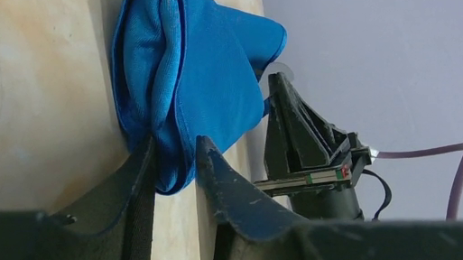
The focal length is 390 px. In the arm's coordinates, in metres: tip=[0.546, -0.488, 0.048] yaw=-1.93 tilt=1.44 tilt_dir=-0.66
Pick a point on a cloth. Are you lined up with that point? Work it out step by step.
Cloth: pixel (168, 50)
Where the gripper would land if lowered straight down: (176, 145)
Error right in the picture ≈ -0.021 m
Error up in the picture ≈ 0.028 m
Picture right, in the arm's axes = (cos(yaw), sin(yaw)) = (cos(-1.93), sin(-1.93)) = (-0.352, -0.936)
Picture up, in the arm's axes = (-sin(yaw), cos(yaw)) = (0.936, -0.352)
Move = error right × picture right + error up × picture up = -0.021 × (-0.352, -0.936) + 0.028 × (0.936, -0.352) = (0.034, 0.010) m
Target = tip + move = (0.546, -0.488) + (0.034, 0.010) = (0.580, -0.478) m
Length of the move = √(0.034² + 0.010²) = 0.035 m
Lined up (within 0.02 m)? 0.035 ≥ 0.02, so no
